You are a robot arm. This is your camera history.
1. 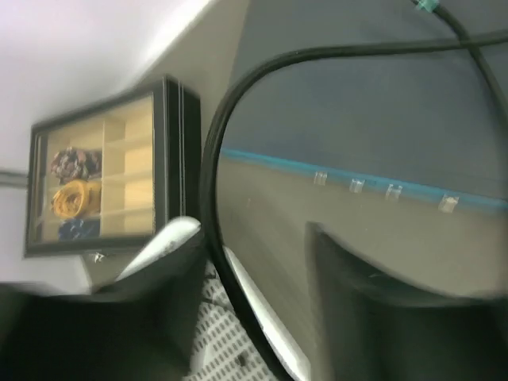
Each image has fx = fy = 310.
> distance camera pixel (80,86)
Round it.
57 cm.
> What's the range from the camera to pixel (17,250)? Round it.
57 cm.
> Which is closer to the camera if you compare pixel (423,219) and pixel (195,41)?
Pixel (423,219).
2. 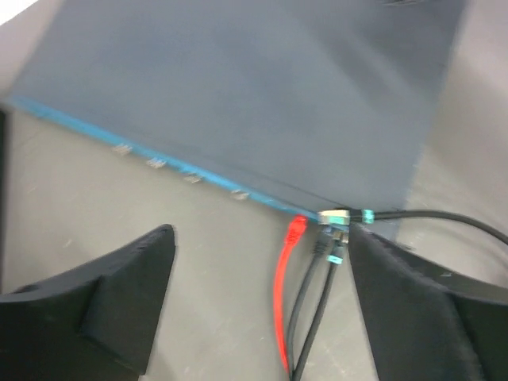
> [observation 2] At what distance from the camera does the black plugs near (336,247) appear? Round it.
28 cm.
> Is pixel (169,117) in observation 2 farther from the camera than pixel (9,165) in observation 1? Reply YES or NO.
NO.
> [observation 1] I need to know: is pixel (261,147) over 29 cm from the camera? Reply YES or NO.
YES.
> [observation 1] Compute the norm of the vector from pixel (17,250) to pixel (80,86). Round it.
33 cm.
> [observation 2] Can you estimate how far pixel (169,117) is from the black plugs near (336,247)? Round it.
21 cm.
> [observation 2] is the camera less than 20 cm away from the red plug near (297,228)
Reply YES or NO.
NO.
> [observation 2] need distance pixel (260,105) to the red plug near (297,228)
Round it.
13 cm.
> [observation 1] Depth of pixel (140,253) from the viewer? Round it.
38 cm.
